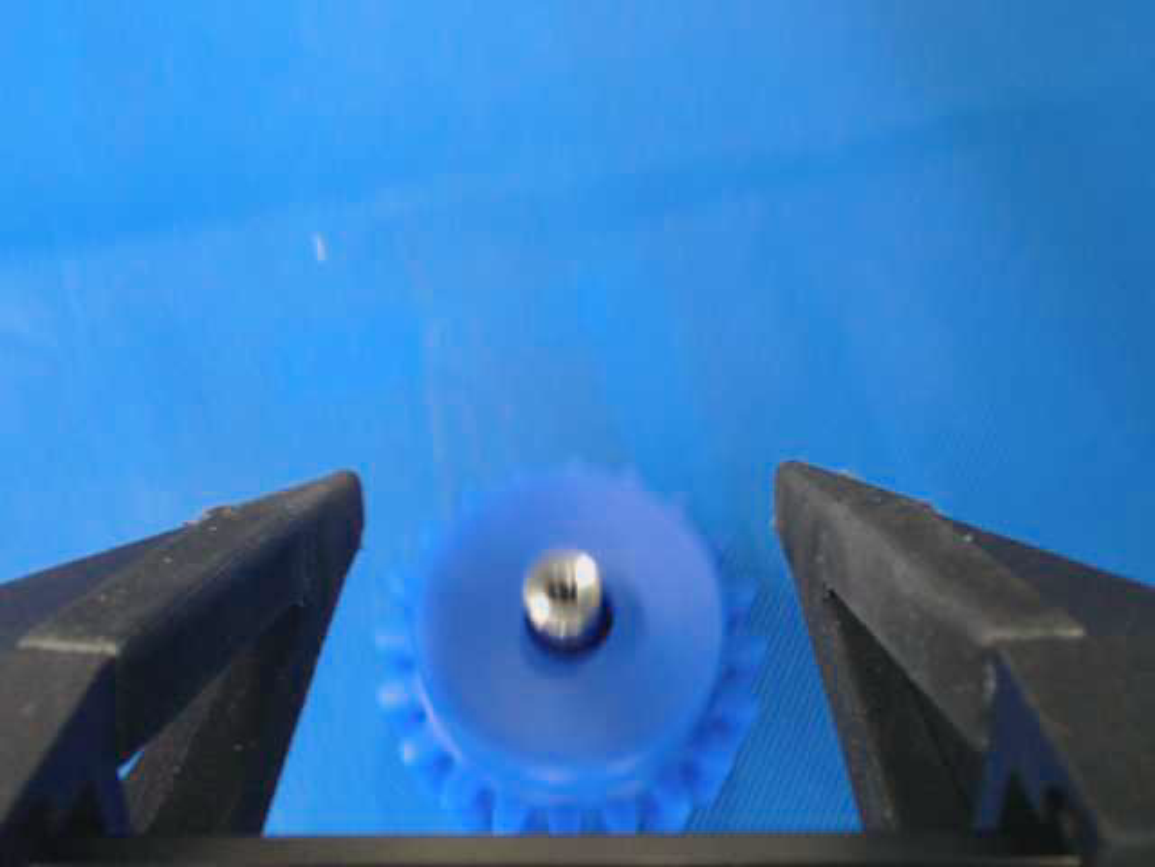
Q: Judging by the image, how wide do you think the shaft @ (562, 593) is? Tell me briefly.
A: Best guess: 1.2 cm.
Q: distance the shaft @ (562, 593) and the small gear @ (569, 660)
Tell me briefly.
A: Looks like 1.0 cm.
